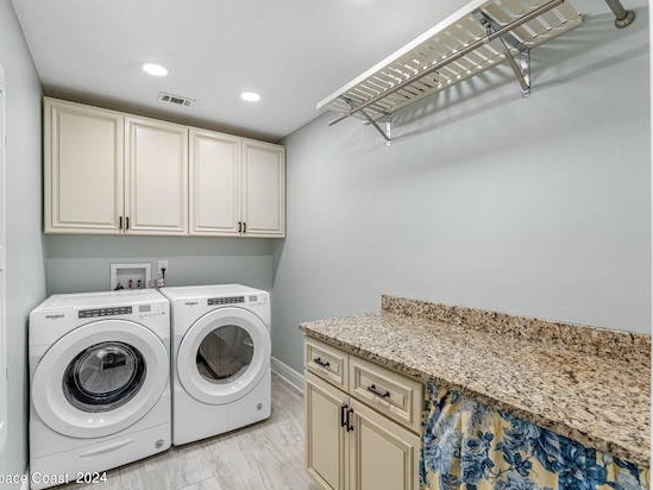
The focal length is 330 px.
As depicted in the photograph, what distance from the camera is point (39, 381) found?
5.53ft

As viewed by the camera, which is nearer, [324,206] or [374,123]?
[374,123]

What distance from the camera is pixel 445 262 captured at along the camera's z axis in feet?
5.73

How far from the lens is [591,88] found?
4.04 feet

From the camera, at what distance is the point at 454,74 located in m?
1.57

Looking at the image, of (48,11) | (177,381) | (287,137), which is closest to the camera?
(48,11)

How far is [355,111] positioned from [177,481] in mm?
2271

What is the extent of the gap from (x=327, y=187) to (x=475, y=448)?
1991mm

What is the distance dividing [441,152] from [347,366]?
46.5 inches

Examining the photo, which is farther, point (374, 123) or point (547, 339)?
point (374, 123)

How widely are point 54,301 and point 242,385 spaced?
1297 millimetres

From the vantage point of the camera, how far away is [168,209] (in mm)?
2568

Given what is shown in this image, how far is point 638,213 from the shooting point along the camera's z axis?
1132 mm

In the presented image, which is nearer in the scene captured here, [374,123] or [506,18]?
[506,18]

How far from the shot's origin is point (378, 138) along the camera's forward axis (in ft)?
7.03

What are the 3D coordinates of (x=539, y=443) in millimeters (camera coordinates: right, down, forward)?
(526, 490, 832)

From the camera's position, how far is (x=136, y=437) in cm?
197

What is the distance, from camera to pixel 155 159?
2504mm

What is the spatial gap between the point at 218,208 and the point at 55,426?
1738mm

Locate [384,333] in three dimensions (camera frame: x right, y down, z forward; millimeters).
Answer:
(264, 404, 1523)

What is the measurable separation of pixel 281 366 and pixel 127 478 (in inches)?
58.7

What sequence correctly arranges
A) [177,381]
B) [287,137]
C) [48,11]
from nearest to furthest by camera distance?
[48,11], [177,381], [287,137]

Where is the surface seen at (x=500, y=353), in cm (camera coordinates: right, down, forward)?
(64, 40, 124)
